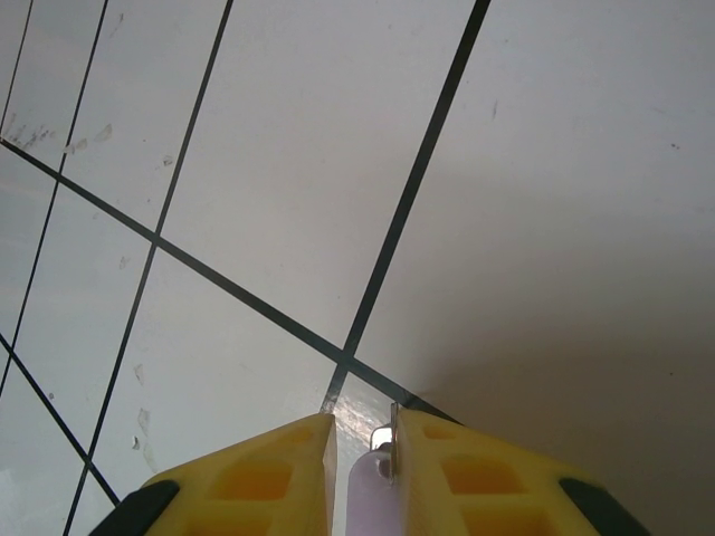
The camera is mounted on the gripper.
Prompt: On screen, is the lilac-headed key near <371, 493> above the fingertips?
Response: No.

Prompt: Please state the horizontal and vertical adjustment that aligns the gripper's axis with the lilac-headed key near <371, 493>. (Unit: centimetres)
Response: 0.1 centimeters to the right, then 2.4 centimeters down.

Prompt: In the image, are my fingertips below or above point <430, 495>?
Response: Above.

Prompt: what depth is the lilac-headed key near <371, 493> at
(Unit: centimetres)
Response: 10.7 centimeters.

